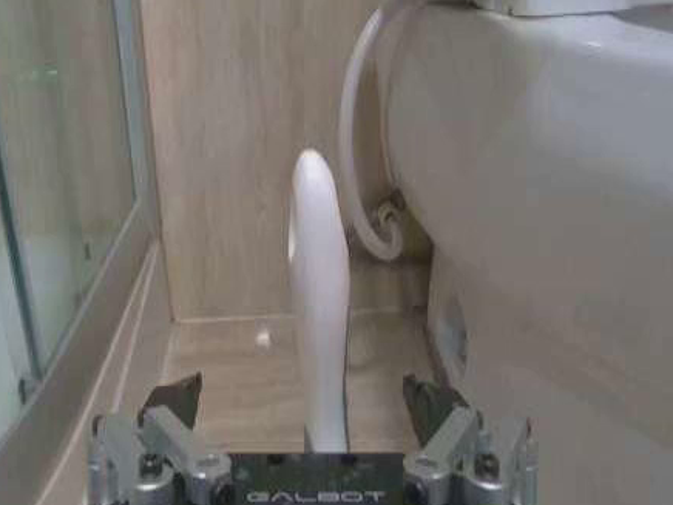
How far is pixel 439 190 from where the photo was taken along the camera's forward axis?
1.790 feet

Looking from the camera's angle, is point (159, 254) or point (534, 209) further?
point (159, 254)

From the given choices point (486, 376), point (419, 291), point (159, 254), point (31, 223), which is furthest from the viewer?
point (419, 291)

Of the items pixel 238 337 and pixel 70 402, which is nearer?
pixel 70 402

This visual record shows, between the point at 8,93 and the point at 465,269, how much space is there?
1.452ft

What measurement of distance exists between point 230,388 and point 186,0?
416mm

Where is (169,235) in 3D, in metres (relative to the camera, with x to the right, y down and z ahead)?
(-0.261, -0.019, 0.752)

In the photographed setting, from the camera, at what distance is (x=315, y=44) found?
741 millimetres

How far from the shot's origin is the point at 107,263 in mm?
588

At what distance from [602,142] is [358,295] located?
1.887 feet

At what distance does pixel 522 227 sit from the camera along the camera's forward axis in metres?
0.426

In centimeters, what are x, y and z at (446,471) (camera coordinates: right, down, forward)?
(2.7, 4.2, 13.1)

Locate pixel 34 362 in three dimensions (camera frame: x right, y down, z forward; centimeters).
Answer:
(-26.3, 7.2, 41.0)

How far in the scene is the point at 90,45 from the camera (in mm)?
585

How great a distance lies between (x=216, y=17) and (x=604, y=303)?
567 mm

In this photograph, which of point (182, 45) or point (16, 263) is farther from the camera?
point (182, 45)

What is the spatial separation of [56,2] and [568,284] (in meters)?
0.528

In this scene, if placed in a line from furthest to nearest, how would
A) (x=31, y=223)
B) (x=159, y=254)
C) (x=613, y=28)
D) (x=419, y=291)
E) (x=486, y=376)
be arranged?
1. (x=419, y=291)
2. (x=159, y=254)
3. (x=486, y=376)
4. (x=31, y=223)
5. (x=613, y=28)

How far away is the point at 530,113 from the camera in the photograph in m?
0.386

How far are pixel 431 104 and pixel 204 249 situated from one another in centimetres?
40.1

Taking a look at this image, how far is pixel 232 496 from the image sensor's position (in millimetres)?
122

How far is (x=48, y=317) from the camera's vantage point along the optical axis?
1.446 ft

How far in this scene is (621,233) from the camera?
0.338 meters
